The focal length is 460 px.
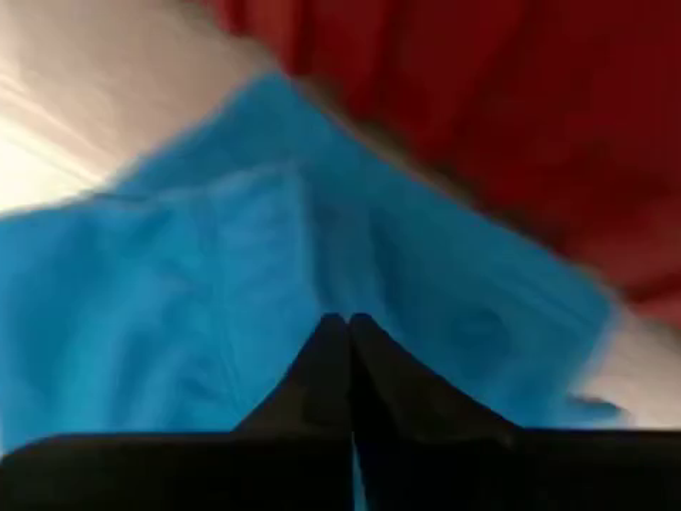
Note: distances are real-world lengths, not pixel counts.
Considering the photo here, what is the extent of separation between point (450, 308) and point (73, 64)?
0.19 m

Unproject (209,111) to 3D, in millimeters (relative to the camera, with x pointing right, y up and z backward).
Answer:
(-56, 61, -192)

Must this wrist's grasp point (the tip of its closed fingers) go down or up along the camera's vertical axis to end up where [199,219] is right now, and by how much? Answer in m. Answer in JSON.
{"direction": "up", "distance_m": 0.032}

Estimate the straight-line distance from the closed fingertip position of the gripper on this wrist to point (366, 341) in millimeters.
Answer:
22

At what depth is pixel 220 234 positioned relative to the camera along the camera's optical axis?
0.17m

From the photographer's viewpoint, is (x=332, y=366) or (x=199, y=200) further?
(x=199, y=200)

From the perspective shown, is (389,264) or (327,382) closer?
(327,382)

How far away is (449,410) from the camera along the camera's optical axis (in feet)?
0.21

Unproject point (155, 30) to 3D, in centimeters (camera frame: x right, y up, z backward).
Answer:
(-8.4, 10.2, -20.1)

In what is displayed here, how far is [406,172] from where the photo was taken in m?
0.19

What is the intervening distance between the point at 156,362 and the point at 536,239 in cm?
14.9

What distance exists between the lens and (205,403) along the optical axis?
15.0cm

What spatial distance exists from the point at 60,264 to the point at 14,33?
0.12 metres

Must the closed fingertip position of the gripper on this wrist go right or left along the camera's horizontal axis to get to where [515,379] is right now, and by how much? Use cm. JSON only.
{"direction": "right", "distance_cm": 6.0}

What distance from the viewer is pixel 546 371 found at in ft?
0.55

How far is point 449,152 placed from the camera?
6.95 inches

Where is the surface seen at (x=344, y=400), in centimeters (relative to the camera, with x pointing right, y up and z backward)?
(0.0, -2.1, -6.6)

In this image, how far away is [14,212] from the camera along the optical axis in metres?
0.17

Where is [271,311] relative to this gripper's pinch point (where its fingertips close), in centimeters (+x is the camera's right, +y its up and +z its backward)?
(-2.4, 0.0, -4.6)

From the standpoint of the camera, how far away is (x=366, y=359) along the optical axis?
8.0 centimetres

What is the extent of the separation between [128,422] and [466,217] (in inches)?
5.60

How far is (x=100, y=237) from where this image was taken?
6.42 inches

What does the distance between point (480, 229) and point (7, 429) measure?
7.12 inches

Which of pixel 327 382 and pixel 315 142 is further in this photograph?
pixel 315 142

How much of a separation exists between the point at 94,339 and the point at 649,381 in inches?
8.05
